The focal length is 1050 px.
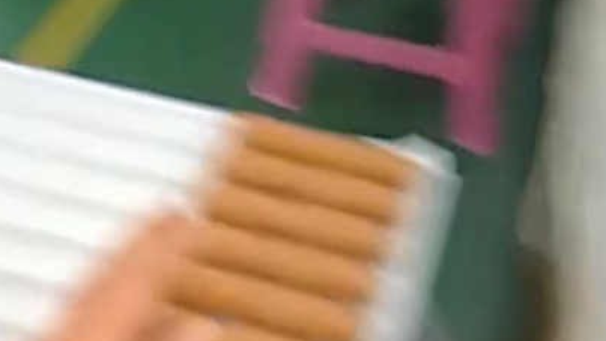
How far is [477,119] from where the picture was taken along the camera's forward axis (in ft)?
5.19

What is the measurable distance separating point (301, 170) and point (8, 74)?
22.2cm

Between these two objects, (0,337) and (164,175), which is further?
(164,175)

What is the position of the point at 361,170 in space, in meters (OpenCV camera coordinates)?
(0.034, 0.000, 0.613)

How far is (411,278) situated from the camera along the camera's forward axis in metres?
0.58

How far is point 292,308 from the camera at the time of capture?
1.792 ft

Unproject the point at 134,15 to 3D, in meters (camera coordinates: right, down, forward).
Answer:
(-0.328, -0.302, 2.035)

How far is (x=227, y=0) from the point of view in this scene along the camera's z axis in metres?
1.93

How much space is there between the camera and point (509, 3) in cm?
157.6

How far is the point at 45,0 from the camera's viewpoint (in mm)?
2256

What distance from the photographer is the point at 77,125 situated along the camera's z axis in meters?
0.66

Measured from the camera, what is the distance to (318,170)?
60.8 centimetres

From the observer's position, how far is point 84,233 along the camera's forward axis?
592 millimetres

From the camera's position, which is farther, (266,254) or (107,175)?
(107,175)

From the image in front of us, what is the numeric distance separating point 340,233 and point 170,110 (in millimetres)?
153

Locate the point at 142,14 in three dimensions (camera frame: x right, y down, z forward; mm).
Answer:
(-313, -304, 2029)

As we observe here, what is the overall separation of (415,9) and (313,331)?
142.1 centimetres

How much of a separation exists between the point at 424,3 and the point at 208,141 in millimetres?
1314

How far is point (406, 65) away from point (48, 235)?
0.96 meters

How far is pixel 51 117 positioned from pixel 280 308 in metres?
0.21
